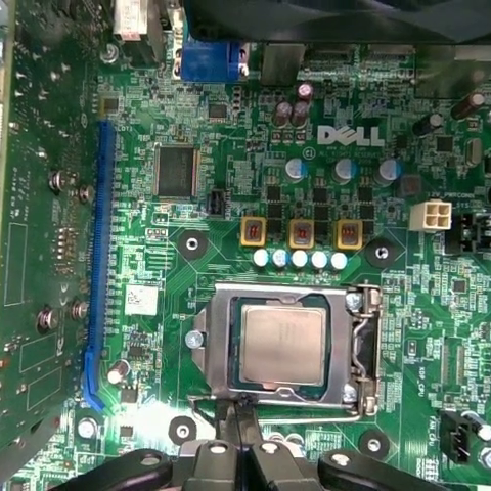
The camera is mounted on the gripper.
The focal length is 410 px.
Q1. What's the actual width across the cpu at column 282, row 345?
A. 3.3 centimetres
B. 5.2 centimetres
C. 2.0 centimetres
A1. A

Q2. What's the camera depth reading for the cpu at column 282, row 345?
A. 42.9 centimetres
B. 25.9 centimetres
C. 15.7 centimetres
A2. C

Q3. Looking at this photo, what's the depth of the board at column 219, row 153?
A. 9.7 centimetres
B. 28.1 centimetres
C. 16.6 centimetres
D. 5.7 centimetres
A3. C

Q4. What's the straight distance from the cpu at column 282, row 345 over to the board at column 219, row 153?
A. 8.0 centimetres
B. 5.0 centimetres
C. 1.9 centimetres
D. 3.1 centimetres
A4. A

